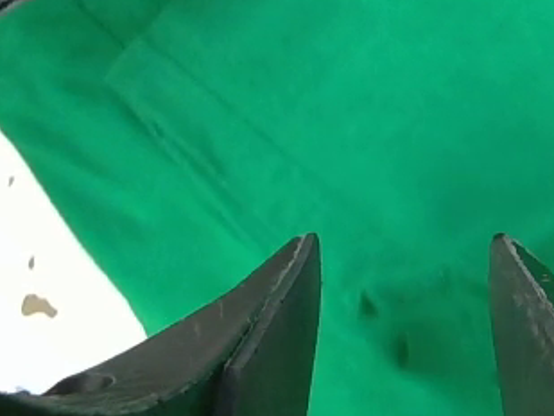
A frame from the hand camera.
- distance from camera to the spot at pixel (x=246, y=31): 235 mm
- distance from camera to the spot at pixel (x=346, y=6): 215 mm
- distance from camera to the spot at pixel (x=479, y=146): 192 mm
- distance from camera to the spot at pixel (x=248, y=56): 234 mm
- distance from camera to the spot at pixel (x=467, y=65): 193 mm
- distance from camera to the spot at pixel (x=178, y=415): 65 mm
